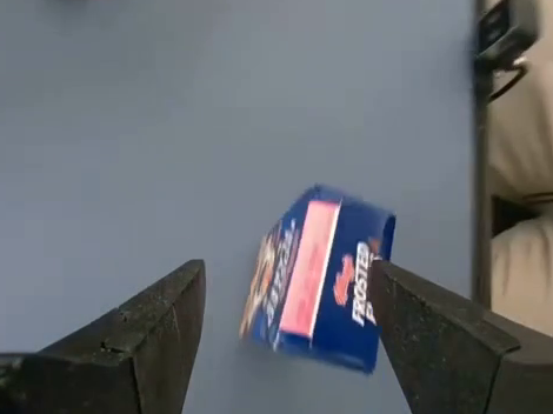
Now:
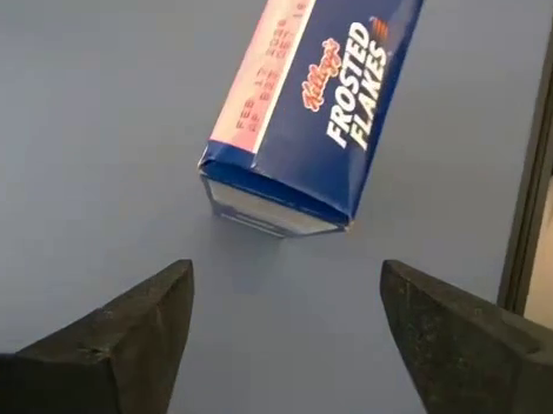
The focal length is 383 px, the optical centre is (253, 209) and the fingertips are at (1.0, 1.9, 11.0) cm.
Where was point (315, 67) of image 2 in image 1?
[340, 275]
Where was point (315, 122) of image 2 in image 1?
[345, 314]
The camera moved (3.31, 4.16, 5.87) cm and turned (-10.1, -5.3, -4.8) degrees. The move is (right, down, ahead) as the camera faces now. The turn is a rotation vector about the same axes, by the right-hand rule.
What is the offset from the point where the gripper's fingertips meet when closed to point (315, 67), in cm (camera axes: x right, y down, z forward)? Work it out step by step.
Match in image 1: (340, 275)
Lens distortion: small
Corrected for the turn = (340, 275) rotated by (10.1, 5.3, 4.8) degrees = (373, 216)
Parallax in y = 216 - 67 = 149 px
Pixels from centre = 216 - 209 = 7 px
Depth = (focal length * move down - pixels from centre * move ahead) / parallax = (383 * 4.16 - 7 * 5.87) / 149 = (1593.28 - 41.09) / 149 = 1552.19 / 149 = 10.4 cm
Right of the camera = (x - centre x) * depth / focal length = (315 - 253) * 10.4 / 383 = 1.7 cm
Down from the camera = (y - centre y) * depth / focal length = (67 - 209) * 10.4 / 383 = -3.9 cm
From the fingertips = (right, down, depth) - fingertips = (1.7, -3.9, 10.4) - (1.0, 1.9, 11.0) = (0.7, -5.8, -0.6) cm
If I closed now, would that point be between the fingertips? no
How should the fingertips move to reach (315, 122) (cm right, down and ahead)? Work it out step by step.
Match in image 1: (345, 314)
Lens distortion: small
Corrected for the turn = (345, 314) rotated by (10.1, 5.3, 4.8) degrees = (373, 254)
Parallax in y = 254 - 122 = 132 px
Pixels from centre = 254 - 209 = 45 px
Depth = (focal length * move down - pixels from centre * move ahead) / parallax = (383 * 4.16 - 45 * 5.87) / 132 = (1593.28 - 264.15) / 132 = 1329.13 / 132 = 10.1 cm
Right of the camera = (x - centre x) * depth / focal length = (315 - 253) * 10.1 / 383 = 1.6 cm
Down from the camera = (y - centre y) * depth / focal length = (122 - 209) * 10.1 / 383 = -2.3 cm
From the fingertips = (right, down, depth) - fingertips = (1.6, -2.3, 10.1) - (1.0, 1.9, 11.0) = (0.6, -4.2, -0.9) cm
If I closed now, would that point be between the fingertips? no
